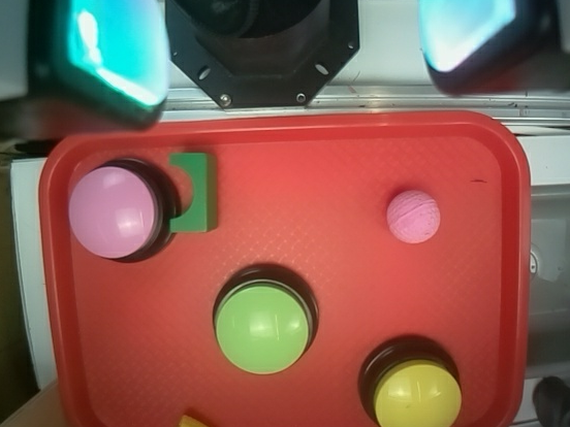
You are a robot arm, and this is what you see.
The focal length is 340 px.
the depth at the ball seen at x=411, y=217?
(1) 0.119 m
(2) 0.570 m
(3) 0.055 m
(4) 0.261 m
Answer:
(4)
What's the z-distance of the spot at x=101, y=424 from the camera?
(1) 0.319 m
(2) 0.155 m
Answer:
(1)
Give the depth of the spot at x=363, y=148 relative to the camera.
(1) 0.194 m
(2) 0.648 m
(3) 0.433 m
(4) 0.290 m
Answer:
(4)
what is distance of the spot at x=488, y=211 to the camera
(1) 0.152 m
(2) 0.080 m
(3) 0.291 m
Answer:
(3)
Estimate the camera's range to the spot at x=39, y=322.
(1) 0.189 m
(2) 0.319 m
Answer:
(2)
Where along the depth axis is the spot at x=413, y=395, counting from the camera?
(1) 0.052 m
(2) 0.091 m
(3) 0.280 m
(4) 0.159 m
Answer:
(3)
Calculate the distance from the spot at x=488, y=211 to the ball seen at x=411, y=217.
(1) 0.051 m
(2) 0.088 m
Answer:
(2)
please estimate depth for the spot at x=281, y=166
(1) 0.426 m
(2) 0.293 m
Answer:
(2)
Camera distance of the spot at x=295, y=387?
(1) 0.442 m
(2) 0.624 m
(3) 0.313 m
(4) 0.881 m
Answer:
(3)
